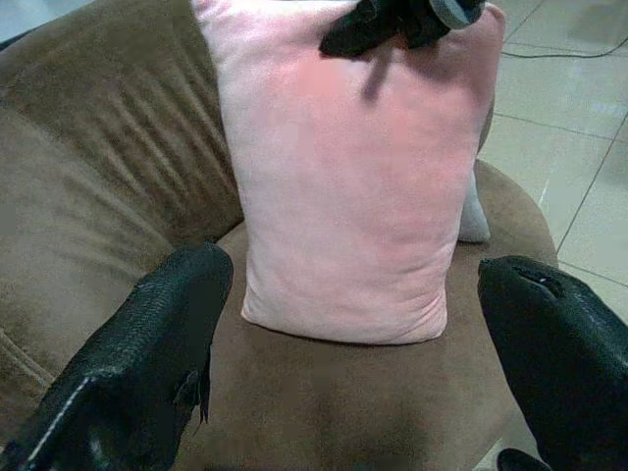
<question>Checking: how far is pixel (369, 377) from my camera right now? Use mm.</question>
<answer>491 millimeters.</answer>
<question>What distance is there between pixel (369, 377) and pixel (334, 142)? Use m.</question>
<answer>0.289 meters.</answer>
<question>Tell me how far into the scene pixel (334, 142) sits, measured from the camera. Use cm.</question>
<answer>37.1 centimeters.</answer>
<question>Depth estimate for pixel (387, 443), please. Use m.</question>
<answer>0.450 meters.</answer>
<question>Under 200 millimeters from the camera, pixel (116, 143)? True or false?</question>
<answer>False.</answer>
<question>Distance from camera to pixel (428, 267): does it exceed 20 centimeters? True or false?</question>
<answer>True.</answer>
